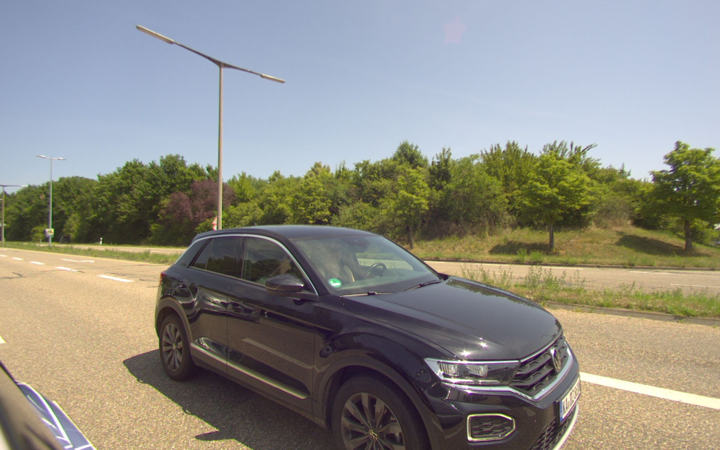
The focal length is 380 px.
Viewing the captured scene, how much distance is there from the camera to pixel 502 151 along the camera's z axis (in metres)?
33.1

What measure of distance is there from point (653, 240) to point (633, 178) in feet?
24.9

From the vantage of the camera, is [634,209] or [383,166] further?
[383,166]

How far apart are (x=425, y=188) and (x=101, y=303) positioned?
25.1 m

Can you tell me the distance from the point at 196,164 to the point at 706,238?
187ft

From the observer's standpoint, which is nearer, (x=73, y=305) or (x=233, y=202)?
(x=73, y=305)

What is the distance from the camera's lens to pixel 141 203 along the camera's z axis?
178 feet

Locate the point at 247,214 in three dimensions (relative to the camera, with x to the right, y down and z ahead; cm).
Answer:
(-1308, -117, 4441)

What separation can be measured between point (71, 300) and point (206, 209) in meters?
41.0

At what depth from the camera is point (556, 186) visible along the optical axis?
2431 centimetres

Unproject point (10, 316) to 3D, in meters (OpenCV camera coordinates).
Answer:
(-6.34, 1.61, 6.86)

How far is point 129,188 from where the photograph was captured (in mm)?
59808

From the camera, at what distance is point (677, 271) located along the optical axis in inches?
567

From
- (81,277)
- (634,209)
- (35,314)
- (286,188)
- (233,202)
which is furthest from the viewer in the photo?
(233,202)

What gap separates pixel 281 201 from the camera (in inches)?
1508

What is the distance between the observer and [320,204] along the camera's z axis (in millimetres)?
34802

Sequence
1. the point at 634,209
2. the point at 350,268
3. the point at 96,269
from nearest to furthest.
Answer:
1. the point at 350,268
2. the point at 96,269
3. the point at 634,209

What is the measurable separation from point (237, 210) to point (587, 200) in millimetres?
33862

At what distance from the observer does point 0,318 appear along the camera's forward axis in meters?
6.68

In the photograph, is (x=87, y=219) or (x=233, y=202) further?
(x=87, y=219)

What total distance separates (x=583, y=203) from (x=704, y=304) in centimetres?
1885

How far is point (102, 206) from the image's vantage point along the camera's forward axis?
64530mm

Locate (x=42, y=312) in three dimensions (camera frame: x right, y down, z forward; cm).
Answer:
(-607, 162, 725)
